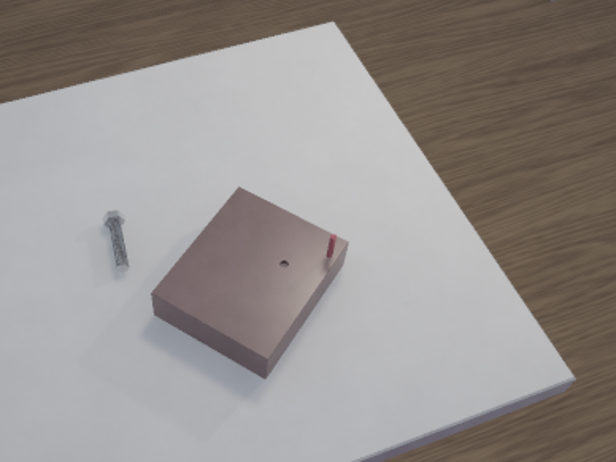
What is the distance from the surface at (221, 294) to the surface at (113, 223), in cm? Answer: around 14.6 cm
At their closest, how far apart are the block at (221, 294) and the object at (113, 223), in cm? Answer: around 4.6 cm
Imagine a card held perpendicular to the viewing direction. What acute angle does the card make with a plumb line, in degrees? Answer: around 53 deg
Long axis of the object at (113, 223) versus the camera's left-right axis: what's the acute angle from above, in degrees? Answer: around 74 deg
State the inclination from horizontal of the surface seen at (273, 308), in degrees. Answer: around 0 deg
